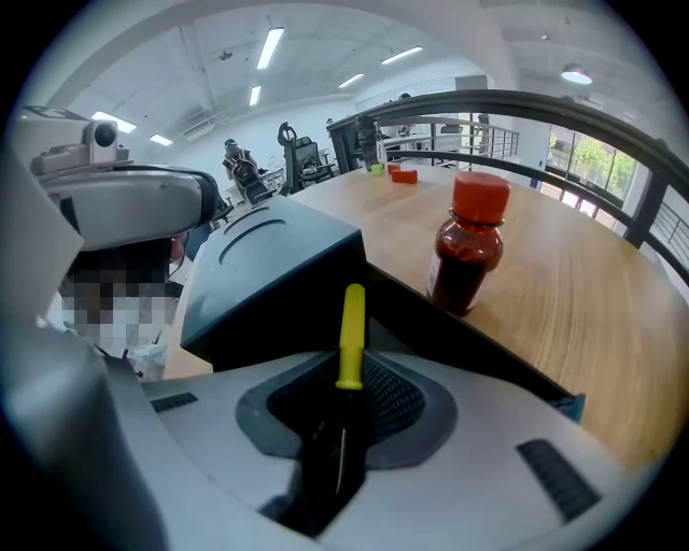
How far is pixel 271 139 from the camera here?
4.275 metres

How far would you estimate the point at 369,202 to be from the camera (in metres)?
0.327

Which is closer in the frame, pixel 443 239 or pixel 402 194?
pixel 443 239

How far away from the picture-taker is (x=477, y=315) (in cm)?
11.3

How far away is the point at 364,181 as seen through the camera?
18.44 inches

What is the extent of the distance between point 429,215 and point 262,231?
0.244m

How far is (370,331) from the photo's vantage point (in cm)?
14.2

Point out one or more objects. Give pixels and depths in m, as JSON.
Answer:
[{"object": "screwdriver", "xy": [351, 328], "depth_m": 0.117}, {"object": "bottle", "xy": [466, 245], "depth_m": 0.079}, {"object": "blue tray", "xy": [270, 273], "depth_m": 0.100}, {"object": "open black container", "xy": [468, 345], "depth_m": 0.080}]

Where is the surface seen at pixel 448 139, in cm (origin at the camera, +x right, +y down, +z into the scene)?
(143.6, -188.9, 175.0)

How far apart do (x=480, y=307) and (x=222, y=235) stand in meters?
0.325

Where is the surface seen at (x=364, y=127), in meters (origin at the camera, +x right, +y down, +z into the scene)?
(0.050, -0.474, 0.437)

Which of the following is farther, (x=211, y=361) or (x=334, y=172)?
(x=334, y=172)

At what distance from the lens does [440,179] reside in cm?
36.3

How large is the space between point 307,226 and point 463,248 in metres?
0.122

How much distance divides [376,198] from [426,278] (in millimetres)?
246

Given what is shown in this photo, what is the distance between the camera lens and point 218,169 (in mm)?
3874

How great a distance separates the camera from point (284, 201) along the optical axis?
0.757ft

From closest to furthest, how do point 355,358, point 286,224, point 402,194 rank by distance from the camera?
point 355,358, point 286,224, point 402,194
